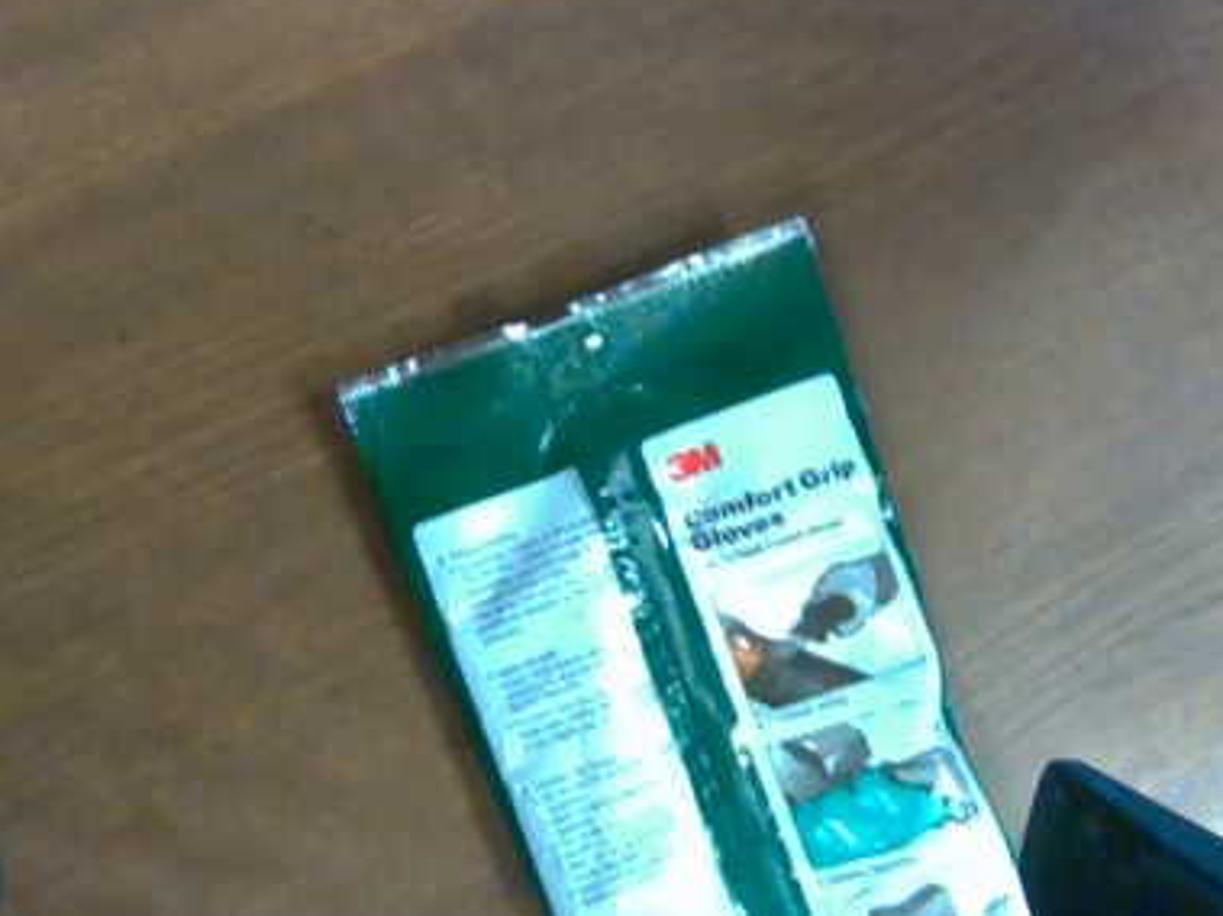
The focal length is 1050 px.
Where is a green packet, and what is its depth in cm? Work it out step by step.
Location: (624, 462)
Opposite edges: (494, 767), (926, 626)
Size in pixels = √((926 - 494)² + (767 - 626)²) = 454 px
Real size ≈ 13.1 cm
Distance from the camera = focal length × real size / size in pixels = 1050 × 13.1 / 454 = 30.3 cm
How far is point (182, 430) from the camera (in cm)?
31.0
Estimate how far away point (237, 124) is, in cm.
31.4
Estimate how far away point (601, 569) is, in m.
0.30
